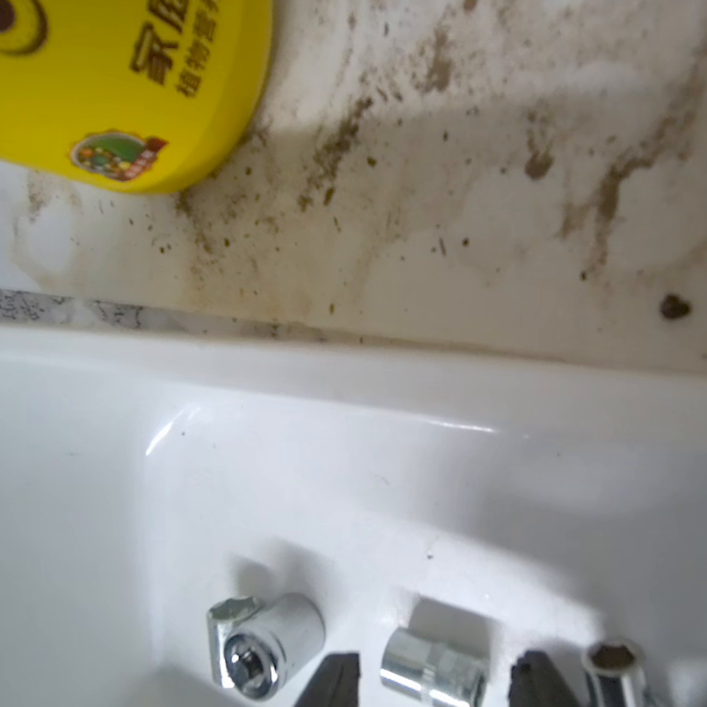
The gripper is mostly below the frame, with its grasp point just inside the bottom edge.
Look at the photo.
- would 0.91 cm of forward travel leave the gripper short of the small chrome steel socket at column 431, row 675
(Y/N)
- Y.
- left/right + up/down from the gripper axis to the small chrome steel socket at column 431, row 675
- Right: 0.2 cm and down: 2.6 cm.
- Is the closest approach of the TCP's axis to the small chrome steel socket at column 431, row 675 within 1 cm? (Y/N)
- N.
